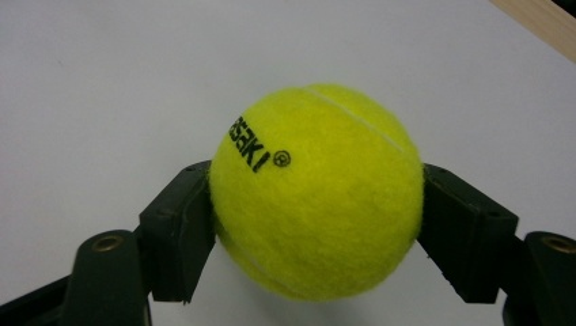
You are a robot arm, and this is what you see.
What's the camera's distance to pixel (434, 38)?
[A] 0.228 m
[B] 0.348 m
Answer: [A] 0.228 m
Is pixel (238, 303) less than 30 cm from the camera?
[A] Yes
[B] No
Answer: [A] Yes
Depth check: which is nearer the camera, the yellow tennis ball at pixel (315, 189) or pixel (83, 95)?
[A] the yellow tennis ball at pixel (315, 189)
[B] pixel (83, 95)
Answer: [A] the yellow tennis ball at pixel (315, 189)
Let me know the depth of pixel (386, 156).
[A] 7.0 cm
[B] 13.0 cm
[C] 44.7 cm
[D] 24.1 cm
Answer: [A] 7.0 cm
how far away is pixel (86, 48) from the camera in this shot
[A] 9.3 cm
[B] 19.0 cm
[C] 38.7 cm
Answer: [B] 19.0 cm
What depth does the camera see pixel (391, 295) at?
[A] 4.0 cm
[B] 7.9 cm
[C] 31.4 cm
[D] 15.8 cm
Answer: [D] 15.8 cm
